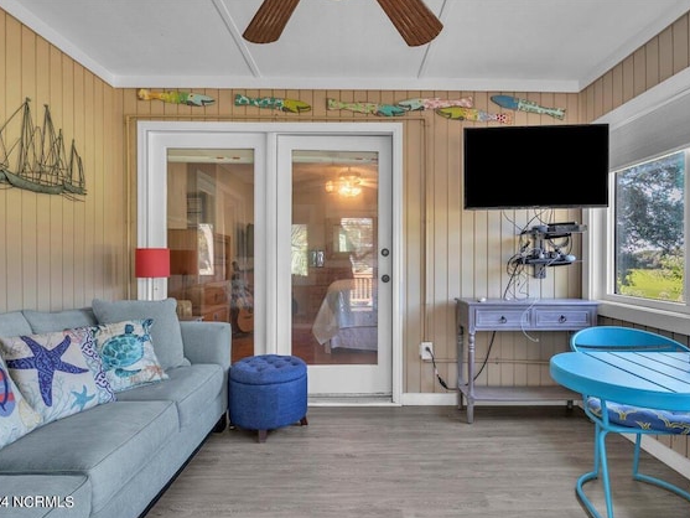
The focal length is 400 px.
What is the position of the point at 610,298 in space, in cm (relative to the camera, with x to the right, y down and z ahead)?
(192, 28, 282)

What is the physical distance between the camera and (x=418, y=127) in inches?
123

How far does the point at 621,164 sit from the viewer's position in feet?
8.66

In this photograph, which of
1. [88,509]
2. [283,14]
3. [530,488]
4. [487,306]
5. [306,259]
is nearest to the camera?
[88,509]

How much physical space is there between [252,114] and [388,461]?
2.64 m

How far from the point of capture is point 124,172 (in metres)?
3.20

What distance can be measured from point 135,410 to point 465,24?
2.69 meters

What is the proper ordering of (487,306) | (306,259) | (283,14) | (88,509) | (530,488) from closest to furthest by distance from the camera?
(88,509) → (283,14) → (530,488) → (487,306) → (306,259)

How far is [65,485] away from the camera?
1245 mm

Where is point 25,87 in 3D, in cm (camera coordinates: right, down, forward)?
(-180, -97, 233)

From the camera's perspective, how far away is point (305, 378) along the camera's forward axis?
2.61 metres

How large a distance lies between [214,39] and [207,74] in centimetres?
56

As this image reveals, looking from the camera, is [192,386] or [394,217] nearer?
[192,386]

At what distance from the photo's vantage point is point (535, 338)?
3.07m

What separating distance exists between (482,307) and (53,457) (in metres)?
2.36

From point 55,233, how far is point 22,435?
1.43 m

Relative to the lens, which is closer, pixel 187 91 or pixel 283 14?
pixel 283 14

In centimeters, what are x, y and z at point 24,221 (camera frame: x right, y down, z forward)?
(-179, -21, 230)

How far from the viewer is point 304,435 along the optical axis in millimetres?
2555

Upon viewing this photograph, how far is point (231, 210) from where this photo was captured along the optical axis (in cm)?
325

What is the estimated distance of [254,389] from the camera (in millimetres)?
2436

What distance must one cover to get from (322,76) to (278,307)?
72.4 inches
